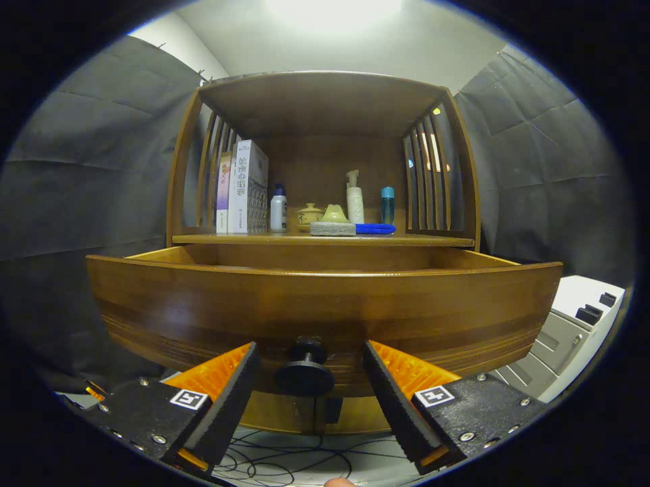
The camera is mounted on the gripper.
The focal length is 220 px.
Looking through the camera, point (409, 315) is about 13.9 cm away.
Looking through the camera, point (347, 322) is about 13.9 cm away.
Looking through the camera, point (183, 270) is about 13.4 cm away.
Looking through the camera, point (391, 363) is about 10.9 cm away.
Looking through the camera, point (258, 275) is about 13.3 cm away.
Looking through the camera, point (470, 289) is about 13.7 cm away.
